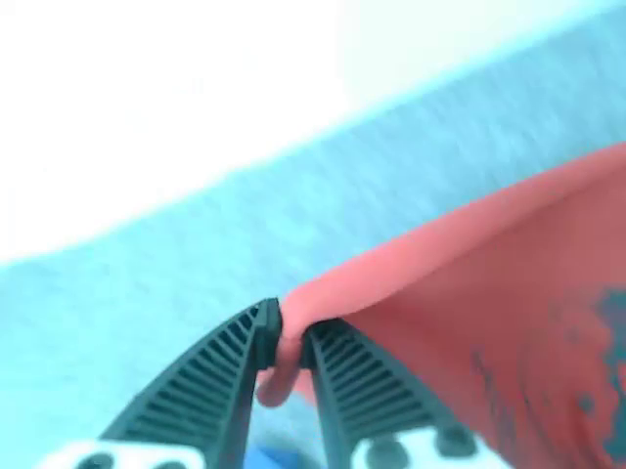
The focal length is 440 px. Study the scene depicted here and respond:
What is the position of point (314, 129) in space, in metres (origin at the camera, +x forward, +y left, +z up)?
(0.513, -0.003, 0.123)

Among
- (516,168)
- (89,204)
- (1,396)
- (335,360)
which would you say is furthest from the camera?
(89,204)

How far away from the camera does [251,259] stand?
1.506 feet

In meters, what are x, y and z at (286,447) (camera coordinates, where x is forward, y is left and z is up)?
(0.359, 0.021, -0.172)

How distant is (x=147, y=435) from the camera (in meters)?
0.08

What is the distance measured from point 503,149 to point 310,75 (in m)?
0.22

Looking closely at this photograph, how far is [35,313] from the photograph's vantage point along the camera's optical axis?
0.53 m

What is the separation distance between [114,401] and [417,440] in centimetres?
43.4

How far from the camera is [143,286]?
1.608 ft

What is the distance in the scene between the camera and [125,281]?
503mm

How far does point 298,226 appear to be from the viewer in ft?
1.51

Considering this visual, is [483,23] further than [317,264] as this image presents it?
Yes

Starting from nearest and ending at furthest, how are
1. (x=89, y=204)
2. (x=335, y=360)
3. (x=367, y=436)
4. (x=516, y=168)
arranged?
1. (x=367, y=436)
2. (x=335, y=360)
3. (x=516, y=168)
4. (x=89, y=204)

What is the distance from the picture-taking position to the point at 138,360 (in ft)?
1.47

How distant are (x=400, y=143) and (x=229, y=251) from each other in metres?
0.22

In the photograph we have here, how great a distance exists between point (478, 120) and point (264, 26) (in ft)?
0.81

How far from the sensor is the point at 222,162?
543 millimetres

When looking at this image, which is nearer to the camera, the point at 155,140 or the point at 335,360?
the point at 335,360

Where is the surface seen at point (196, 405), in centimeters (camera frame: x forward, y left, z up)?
(8.7, 2.3, -3.4)

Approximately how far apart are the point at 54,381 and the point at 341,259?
333 millimetres

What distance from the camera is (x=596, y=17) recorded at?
457 millimetres

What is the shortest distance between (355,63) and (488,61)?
142 mm

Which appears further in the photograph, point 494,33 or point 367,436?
point 494,33
